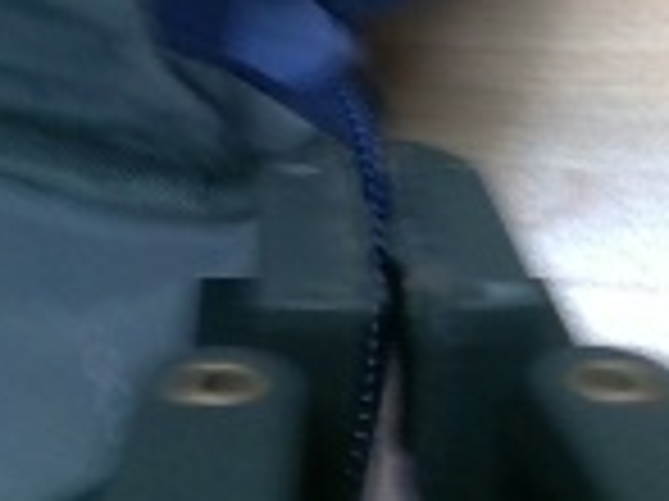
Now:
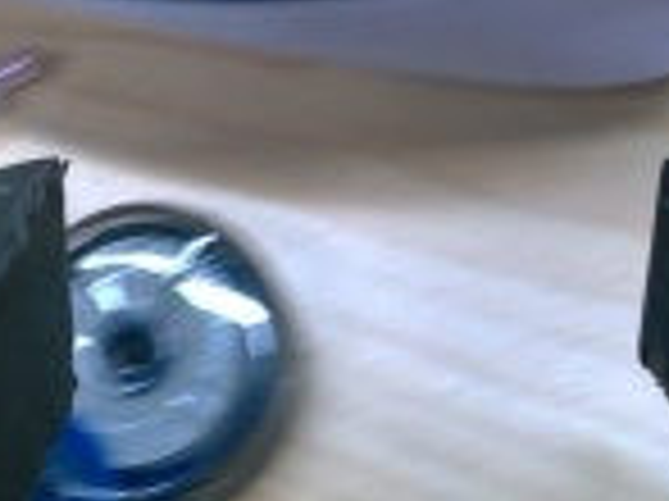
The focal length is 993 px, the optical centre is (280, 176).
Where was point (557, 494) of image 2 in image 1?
out of view
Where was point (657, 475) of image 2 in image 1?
out of view
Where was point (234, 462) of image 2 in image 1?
out of view
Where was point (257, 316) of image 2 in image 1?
out of view
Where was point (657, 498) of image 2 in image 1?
out of view
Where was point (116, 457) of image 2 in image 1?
out of view
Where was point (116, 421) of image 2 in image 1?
out of view
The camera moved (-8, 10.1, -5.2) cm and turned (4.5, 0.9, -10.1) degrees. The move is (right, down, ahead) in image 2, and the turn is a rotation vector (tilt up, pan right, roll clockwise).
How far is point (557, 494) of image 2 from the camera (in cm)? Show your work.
In image 1: out of view, so can't triangulate
Depth ≈ 14.0 cm
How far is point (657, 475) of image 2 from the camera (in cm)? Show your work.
In image 1: out of view, so can't triangulate
Depth ≈ 13.8 cm
